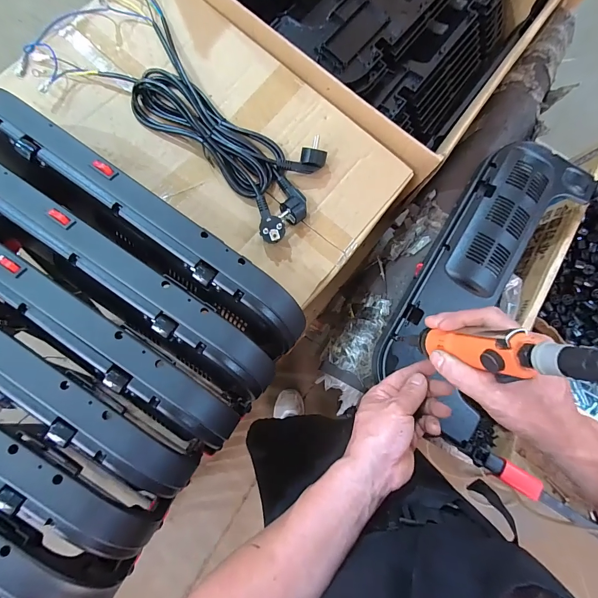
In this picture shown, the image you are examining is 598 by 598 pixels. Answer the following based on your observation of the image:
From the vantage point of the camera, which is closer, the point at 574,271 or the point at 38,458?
the point at 38,458

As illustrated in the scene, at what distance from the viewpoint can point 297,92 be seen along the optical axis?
0.501 meters

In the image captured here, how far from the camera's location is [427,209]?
1.895 ft

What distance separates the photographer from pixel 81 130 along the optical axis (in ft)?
1.514

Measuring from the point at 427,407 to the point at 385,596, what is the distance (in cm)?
21.0

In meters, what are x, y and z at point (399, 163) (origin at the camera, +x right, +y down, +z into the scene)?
(0.151, -0.207, 0.506)

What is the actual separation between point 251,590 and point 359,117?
585 millimetres

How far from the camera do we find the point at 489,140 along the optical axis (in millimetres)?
598

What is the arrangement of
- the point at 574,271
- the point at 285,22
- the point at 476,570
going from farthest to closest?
the point at 574,271 → the point at 285,22 → the point at 476,570

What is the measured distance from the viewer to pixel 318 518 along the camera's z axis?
35.0 centimetres

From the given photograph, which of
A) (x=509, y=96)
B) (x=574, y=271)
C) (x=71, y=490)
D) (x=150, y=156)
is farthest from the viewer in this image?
(x=574, y=271)

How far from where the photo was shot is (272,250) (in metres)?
0.476

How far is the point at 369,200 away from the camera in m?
0.499

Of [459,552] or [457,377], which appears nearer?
[459,552]

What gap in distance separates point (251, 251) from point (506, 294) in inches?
17.56

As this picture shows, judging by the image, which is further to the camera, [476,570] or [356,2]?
[356,2]

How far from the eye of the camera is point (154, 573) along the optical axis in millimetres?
1244

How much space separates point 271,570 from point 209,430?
13.8 centimetres

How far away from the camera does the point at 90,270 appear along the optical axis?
33.9 centimetres

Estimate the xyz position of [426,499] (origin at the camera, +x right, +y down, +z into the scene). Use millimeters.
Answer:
(146, 228, 404)

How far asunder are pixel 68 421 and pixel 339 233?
38.8 cm

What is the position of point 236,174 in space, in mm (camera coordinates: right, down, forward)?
(-92, -183, 478)

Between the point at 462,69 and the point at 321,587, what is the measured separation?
0.857 metres
